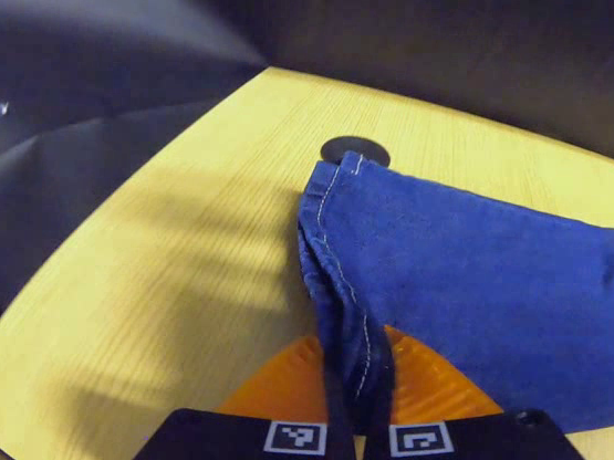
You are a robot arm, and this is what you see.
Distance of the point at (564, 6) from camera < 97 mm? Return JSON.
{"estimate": false}

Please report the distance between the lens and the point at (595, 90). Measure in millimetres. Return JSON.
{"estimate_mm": 234}

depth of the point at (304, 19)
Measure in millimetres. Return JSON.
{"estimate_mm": 281}

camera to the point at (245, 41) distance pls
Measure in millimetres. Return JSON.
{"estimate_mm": 323}

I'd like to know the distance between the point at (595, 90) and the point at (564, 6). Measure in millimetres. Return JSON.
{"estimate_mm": 112}

